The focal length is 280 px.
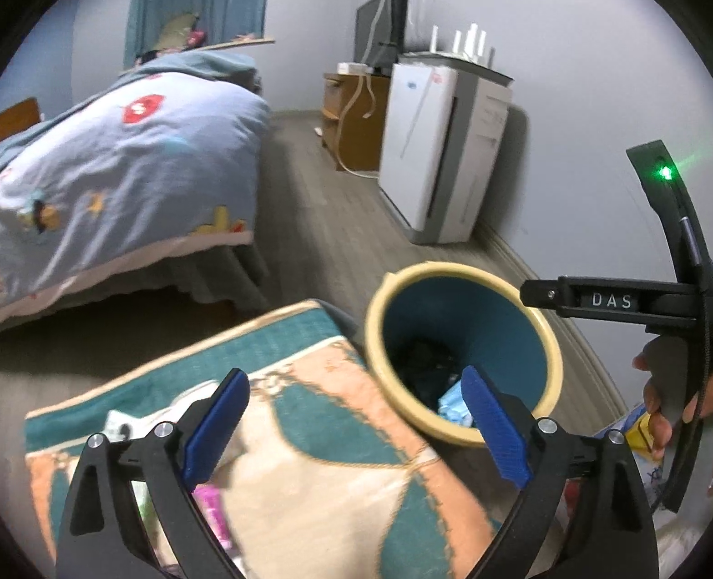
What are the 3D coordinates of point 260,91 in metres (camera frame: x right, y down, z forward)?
(-0.333, -0.686, 0.751)

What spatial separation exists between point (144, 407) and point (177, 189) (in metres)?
0.27

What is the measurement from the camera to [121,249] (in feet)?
1.03

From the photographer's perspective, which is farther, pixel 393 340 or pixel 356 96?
pixel 356 96

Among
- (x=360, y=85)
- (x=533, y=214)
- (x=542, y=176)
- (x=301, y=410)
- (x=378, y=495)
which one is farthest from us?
(x=360, y=85)

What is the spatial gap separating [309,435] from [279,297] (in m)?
0.47

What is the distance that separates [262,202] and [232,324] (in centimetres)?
60.0

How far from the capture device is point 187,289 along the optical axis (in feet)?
1.45

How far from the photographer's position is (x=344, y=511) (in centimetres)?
18.7

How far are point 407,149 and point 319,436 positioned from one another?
2.759ft

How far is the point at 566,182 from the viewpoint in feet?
1.79

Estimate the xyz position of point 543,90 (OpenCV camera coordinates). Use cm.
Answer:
(52.7, -56.4, 50.2)

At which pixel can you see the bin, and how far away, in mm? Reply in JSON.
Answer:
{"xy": [463, 273], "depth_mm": 387}

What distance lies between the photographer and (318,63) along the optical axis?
2.05m

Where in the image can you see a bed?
[129,166]

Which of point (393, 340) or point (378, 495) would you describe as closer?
point (378, 495)

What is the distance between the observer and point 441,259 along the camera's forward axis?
849 mm

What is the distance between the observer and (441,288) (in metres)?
0.40

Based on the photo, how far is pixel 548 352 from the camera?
0.30 meters
